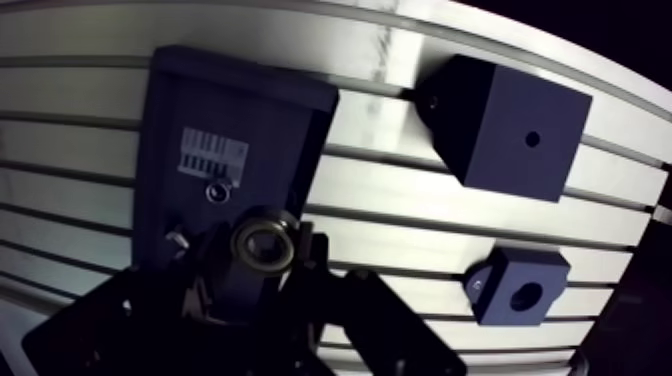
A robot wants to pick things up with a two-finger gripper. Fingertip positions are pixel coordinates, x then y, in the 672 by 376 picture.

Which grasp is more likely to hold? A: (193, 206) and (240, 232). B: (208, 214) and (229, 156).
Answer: B

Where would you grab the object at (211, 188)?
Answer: [[195, 171], [243, 200]]

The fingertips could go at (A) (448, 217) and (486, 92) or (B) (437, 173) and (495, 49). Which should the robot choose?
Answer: B

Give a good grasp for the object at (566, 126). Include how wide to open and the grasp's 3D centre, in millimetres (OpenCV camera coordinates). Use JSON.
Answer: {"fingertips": [[443, 175], [499, 50]], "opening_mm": 90, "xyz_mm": [88, -53, 227]}

